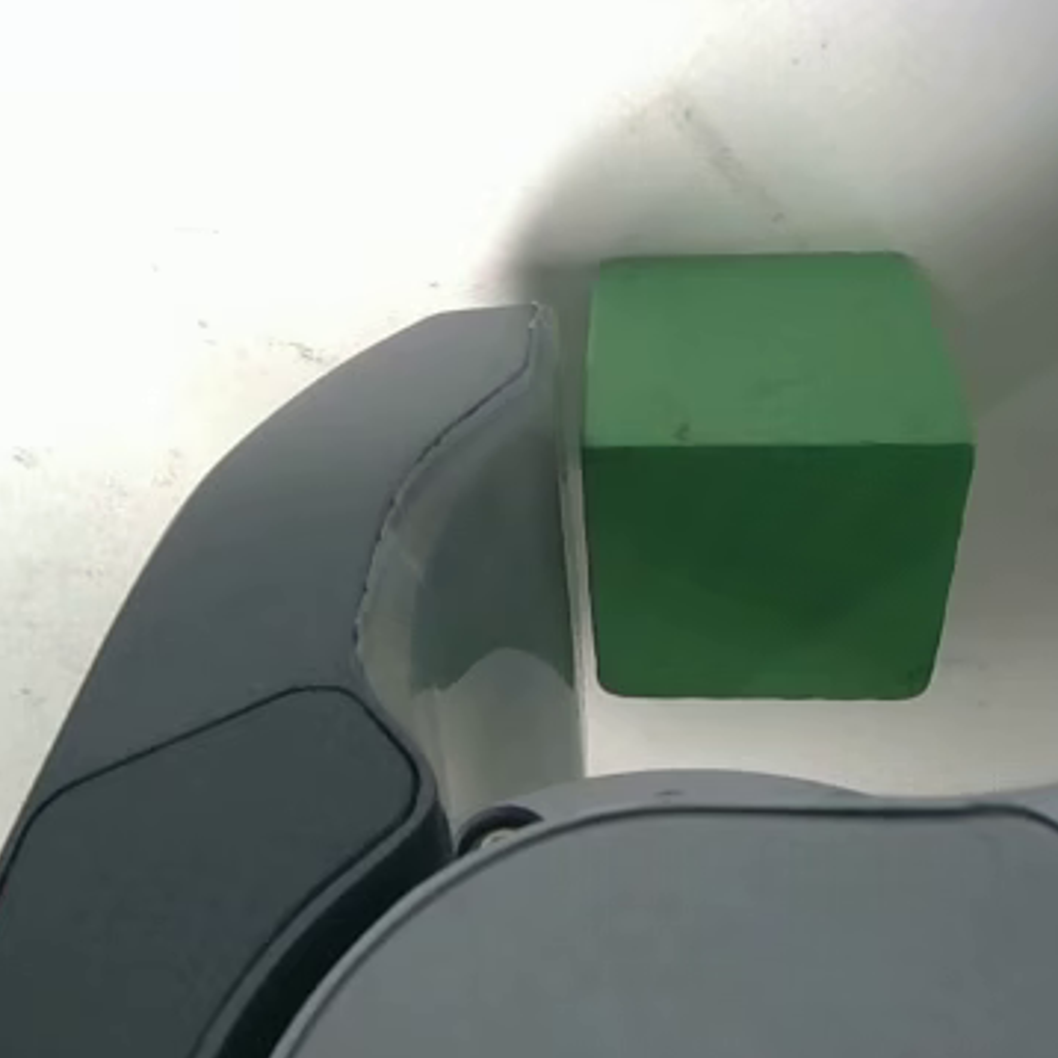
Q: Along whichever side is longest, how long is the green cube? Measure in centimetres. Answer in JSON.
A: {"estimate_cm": 5.3}
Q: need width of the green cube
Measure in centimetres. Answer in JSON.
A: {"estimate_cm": 3.7}
